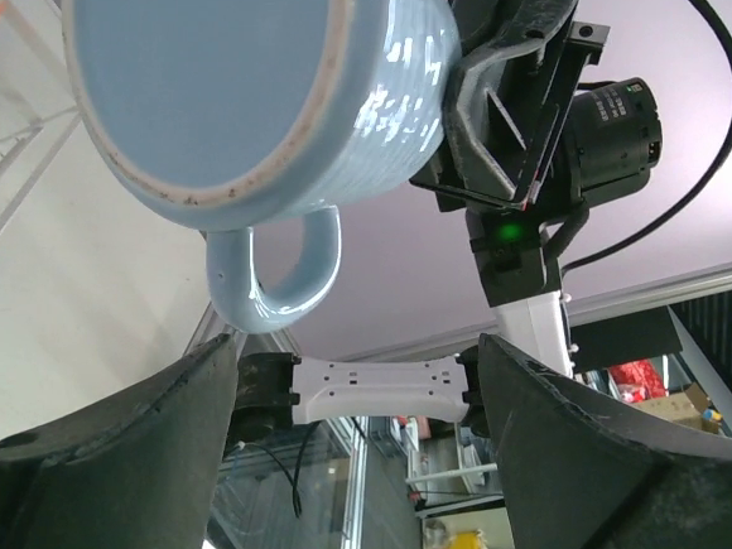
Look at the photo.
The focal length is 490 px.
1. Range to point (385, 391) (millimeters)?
528 millimeters
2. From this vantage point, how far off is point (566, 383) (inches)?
4.0 inches
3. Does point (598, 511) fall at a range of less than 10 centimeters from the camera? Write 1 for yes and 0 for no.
1
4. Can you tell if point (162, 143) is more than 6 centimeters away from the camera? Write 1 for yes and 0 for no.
1
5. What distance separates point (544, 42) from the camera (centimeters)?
20.4 centimeters
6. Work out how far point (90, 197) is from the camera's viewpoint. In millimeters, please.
537 millimeters
